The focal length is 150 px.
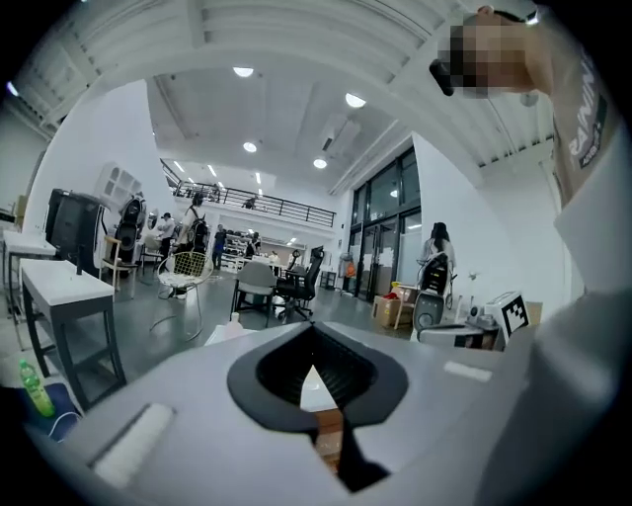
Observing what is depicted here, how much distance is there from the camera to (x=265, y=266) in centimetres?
158.4

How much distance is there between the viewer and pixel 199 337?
1.060 meters

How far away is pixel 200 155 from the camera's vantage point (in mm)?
5068

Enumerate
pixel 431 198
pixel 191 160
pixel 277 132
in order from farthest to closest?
pixel 191 160 > pixel 277 132 > pixel 431 198

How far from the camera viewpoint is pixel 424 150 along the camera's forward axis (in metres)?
2.572

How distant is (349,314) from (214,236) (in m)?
5.464

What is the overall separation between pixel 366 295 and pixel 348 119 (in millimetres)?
5533

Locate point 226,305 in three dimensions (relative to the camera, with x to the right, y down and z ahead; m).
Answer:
(-1.347, 0.841, 2.038)

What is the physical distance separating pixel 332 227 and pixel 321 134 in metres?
3.867

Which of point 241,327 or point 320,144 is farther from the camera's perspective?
point 320,144

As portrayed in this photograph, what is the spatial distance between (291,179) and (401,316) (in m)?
7.078

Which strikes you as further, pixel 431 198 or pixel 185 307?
pixel 431 198

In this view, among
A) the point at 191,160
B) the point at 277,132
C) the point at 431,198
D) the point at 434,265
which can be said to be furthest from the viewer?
the point at 191,160

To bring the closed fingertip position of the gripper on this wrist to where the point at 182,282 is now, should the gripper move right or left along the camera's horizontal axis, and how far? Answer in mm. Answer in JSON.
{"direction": "left", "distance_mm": 1111}

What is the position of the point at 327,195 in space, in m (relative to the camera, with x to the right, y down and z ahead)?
(0.666, -2.788, 7.056)

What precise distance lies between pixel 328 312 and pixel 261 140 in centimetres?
631.1

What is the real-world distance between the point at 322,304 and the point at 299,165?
5836mm

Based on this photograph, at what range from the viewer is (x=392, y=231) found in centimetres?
399.6

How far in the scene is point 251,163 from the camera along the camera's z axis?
5.945 meters

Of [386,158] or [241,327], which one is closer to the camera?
[241,327]

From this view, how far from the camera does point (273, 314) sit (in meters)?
2.092

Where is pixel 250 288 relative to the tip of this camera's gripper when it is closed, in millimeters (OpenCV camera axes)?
(-761, 380, 1553)

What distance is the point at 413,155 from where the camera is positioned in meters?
3.427

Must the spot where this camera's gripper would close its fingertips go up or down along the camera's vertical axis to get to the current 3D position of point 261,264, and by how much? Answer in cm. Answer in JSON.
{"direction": "down", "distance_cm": 8.6}

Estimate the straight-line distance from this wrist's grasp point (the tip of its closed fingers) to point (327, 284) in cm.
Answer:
610.8

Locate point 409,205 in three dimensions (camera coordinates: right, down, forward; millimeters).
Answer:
(2447, -1195, 3347)

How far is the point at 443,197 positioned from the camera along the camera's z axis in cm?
213.9
